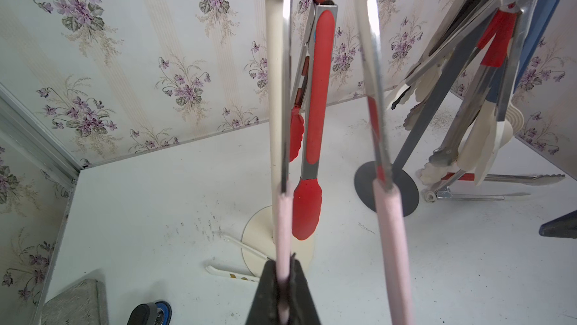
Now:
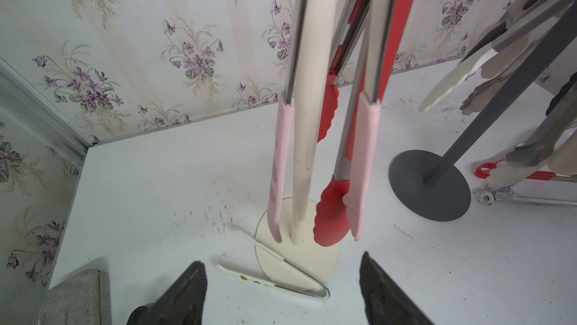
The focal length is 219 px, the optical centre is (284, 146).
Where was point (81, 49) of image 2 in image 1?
[83, 81]
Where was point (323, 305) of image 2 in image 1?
hidden
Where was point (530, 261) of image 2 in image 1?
[464, 244]
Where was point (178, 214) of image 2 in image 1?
[170, 226]
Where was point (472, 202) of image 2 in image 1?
[420, 200]
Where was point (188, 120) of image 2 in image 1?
[177, 142]
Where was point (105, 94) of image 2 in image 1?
[101, 120]
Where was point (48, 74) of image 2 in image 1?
[50, 103]
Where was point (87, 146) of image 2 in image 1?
[78, 169]
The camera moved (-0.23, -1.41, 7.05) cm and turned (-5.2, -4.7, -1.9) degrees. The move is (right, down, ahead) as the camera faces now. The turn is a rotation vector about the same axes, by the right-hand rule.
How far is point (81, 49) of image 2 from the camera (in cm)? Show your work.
Same point in image 1: (83, 81)
Lens distortion: small
Without the rotation = (83, 81) rotated by (5.2, 4.7, 1.9) degrees = (111, 58)
Shift in x = 111 - 81 = 30 px
Pixels from centre = 111 - 284 = -173 px
Depth = (focal length * move right - pixels from centre * move ahead) / shift = (219 * (-0.23) - (-173) * 7.05) / 30 = (-50.37 - (-1219.65)) / 30 = 1169.28 / 30 = 39.0 cm
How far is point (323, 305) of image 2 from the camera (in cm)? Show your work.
Same point in image 1: hidden, so can't triangulate
Depth ≈ 31.7 cm
